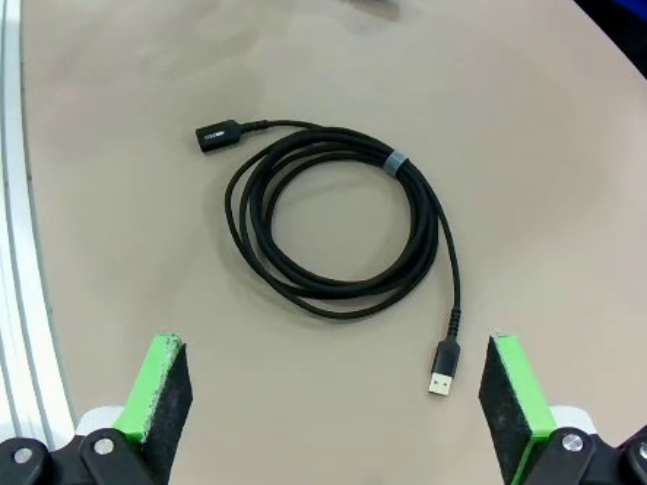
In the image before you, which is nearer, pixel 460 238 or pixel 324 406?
pixel 324 406

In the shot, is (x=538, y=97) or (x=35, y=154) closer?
(x=35, y=154)

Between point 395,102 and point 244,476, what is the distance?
0.307m

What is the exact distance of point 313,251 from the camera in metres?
0.358

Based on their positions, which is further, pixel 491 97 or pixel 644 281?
pixel 491 97

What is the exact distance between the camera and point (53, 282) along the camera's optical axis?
32.9cm

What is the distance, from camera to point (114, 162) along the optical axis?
1.241 feet

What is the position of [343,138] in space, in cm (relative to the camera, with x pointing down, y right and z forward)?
(-7.7, 1.5, 38.9)

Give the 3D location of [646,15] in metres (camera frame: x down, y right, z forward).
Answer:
(-0.328, 0.477, 0.629)

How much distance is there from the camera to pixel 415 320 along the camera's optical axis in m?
0.341

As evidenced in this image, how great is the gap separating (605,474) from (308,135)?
1.083 feet

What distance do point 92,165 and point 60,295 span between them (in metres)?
0.106

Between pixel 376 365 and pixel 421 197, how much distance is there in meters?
0.123

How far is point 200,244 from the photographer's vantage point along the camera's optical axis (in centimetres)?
35.3

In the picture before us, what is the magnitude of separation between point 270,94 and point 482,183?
184 mm

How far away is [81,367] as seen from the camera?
0.306m

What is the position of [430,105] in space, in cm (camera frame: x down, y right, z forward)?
(-11.4, 9.0, 43.0)

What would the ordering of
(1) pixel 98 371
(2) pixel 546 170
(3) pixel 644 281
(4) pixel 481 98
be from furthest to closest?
(4) pixel 481 98, (2) pixel 546 170, (3) pixel 644 281, (1) pixel 98 371

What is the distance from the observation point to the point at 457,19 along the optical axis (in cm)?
49.3

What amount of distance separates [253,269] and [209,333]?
0.049 metres

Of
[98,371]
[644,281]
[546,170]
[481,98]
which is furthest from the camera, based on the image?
[481,98]

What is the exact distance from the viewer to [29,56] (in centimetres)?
42.8

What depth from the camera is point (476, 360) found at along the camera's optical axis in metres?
0.332
